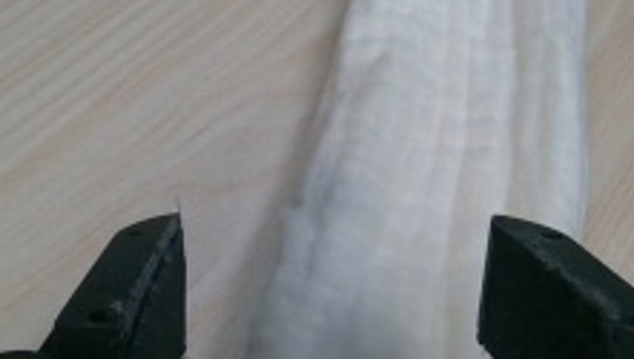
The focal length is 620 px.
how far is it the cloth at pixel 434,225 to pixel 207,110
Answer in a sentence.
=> The straight-line distance between the cloth at pixel 434,225 and pixel 207,110 is 7.1cm.
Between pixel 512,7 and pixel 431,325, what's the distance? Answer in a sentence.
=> From pixel 512,7 to pixel 431,325 it is 11.5cm.
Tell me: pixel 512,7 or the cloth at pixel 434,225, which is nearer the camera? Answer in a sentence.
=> Of pixel 512,7 and the cloth at pixel 434,225, nearest the camera position is the cloth at pixel 434,225.
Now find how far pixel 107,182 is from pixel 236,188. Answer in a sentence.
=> The vector from pixel 236,188 to pixel 107,182 has a length of 3.4cm.
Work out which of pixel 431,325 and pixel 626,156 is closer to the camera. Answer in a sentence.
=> Of pixel 626,156 and pixel 431,325, the one nearer the lens is pixel 431,325.
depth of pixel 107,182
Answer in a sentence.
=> The z-distance from the camera to pixel 107,182 is 16.2cm.
